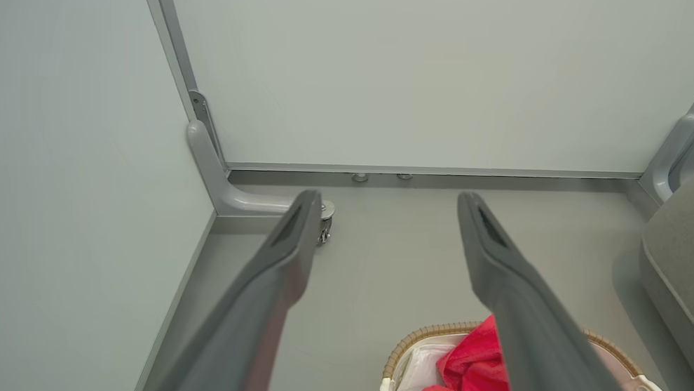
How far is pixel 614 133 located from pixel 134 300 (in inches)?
33.98

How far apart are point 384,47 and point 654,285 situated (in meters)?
0.58

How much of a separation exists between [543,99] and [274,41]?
0.49 meters

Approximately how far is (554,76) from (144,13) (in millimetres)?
625

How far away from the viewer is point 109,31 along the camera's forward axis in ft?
1.14

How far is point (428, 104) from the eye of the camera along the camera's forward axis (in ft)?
2.02

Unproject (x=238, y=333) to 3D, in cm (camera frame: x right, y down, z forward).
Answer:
(-2.0, 2.6, 6.6)

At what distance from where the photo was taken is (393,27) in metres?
0.52

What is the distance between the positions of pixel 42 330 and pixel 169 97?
296 millimetres

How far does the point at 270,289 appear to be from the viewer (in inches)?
2.97

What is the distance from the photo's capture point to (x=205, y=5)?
0.51 m

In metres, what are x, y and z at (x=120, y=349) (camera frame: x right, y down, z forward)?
(-0.246, 0.168, 0.391)

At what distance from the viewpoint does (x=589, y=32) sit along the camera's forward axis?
1.671 ft

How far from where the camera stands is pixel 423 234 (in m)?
0.68

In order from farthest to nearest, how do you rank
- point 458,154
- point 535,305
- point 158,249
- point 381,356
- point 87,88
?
point 458,154 > point 381,356 > point 158,249 > point 87,88 > point 535,305

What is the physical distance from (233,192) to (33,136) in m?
0.34

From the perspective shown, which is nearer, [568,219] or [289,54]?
[289,54]

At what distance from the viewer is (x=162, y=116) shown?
451 millimetres

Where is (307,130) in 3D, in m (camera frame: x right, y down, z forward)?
(-0.074, -0.125, 0.662)

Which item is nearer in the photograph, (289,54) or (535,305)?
(535,305)

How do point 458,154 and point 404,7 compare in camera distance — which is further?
point 458,154

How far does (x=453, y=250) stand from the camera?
0.65 m

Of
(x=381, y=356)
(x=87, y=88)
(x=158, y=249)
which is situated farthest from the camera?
(x=381, y=356)
